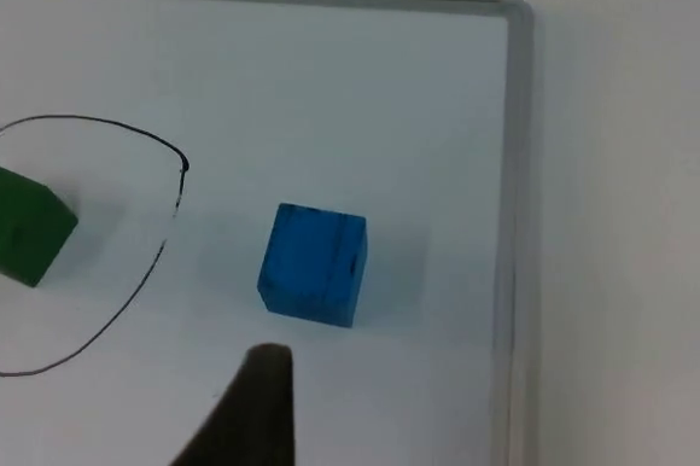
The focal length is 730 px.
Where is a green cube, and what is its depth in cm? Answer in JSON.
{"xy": [4, 221], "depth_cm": 40.7}
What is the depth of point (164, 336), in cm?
42.0
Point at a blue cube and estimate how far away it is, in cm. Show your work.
Location: (314, 264)
Edges: (302, 317), (324, 210)
Size in the image = sqrt((324 - 302)^2 + (317 - 210)^2) = 109 px
Physical size ≈ 6.2 cm
Distance = focal length * physical size / size in the image = 730 * 6.2 / 109 = 41.5 cm
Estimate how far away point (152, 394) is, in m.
0.41
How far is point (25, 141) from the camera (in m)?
0.49
